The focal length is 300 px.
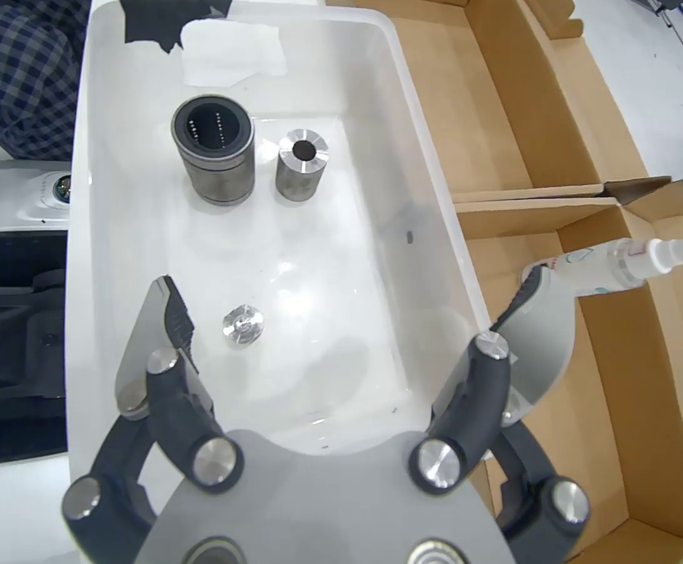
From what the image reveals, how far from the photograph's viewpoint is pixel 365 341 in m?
0.258

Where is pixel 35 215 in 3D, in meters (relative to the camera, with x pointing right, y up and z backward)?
(-0.451, 0.096, -0.404)

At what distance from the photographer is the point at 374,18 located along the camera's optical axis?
0.195 metres

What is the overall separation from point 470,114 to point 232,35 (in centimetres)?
27.0

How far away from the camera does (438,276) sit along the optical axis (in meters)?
0.199

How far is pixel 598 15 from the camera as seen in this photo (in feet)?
6.041

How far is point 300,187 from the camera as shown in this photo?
237 mm

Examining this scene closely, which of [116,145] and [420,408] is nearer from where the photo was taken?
[116,145]

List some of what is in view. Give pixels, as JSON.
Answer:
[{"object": "disc", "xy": [241, 324]}, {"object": "bearing", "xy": [212, 147]}]

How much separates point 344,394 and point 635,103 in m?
2.643

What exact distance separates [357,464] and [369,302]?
205 mm

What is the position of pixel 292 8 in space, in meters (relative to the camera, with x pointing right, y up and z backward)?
(-0.034, 0.184, -0.181)

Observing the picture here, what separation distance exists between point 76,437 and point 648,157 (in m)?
2.525

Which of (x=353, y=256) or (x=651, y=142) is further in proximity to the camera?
(x=651, y=142)

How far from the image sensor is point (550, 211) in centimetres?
25.9

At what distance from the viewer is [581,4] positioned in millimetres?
1794

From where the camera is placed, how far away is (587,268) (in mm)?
236

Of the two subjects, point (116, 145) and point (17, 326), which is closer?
point (116, 145)
